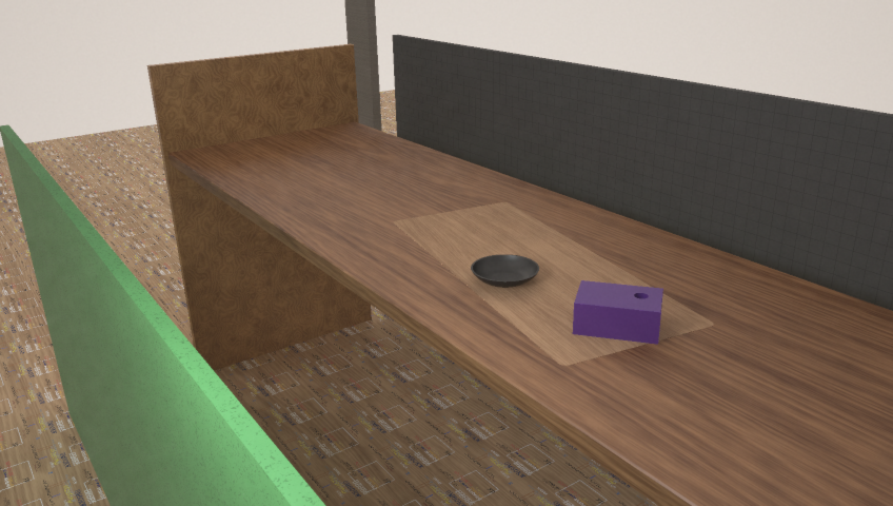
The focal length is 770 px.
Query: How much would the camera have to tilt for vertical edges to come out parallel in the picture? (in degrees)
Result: 22°.
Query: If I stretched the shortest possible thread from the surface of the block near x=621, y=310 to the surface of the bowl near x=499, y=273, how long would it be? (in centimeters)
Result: 9.1 cm.
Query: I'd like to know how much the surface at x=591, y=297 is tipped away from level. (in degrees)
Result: 0°.
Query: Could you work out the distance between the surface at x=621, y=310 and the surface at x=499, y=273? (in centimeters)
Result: 25.8 cm.
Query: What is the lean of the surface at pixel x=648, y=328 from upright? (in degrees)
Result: 0°.
